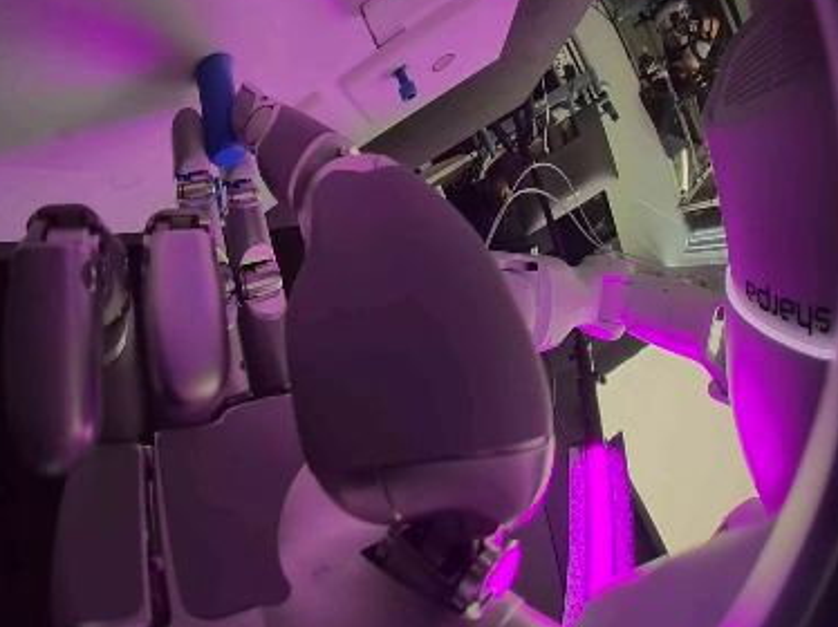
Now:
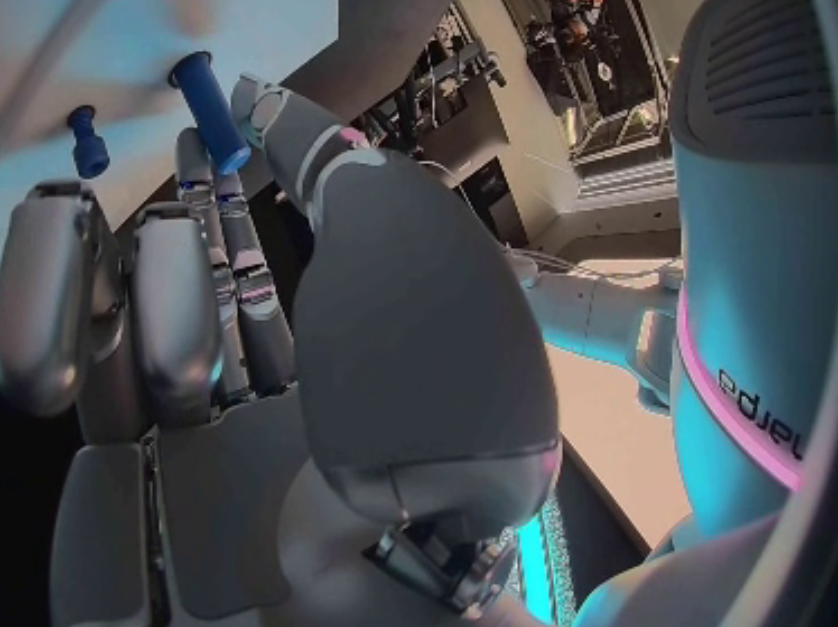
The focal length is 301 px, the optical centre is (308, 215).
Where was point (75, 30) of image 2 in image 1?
[421, 30]
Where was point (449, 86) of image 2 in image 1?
[561, 114]
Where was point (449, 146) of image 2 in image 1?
[558, 175]
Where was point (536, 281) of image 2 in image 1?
[630, 280]
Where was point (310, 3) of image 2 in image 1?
[491, 37]
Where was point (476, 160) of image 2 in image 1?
[584, 191]
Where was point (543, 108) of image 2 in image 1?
[655, 147]
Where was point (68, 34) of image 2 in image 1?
[418, 31]
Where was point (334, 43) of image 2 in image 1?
[493, 63]
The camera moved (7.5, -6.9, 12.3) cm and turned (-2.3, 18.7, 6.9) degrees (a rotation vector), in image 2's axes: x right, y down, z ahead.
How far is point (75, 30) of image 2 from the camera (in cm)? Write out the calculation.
In image 1: (421, 30)
Lens distortion: too large to triangulate
Depth ≈ 6.9 cm
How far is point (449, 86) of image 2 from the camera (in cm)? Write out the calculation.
In image 1: (561, 114)
Lens distortion: too large to triangulate
Depth ≈ 141.3 cm
